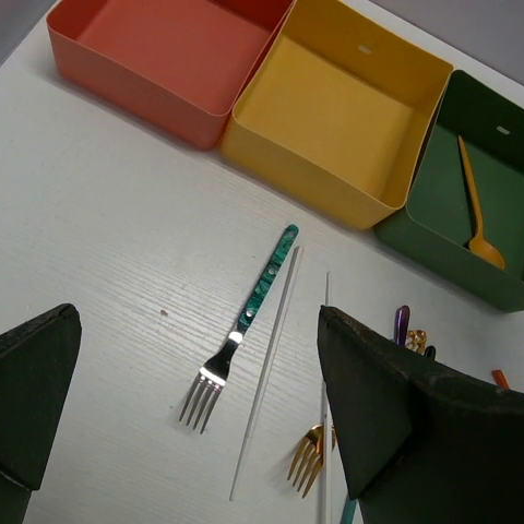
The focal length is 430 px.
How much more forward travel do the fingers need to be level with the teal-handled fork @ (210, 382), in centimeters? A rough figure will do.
Something like 7 cm.
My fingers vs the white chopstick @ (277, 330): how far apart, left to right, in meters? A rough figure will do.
Something like 0.06 m to the right.
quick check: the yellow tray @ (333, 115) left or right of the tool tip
Right, that's it.
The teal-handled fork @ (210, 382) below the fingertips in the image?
Yes.
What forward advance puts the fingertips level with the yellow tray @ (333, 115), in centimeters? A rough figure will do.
Around 36 cm forward.
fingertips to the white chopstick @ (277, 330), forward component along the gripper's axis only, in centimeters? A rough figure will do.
Roughly 12 cm ahead of the tips.
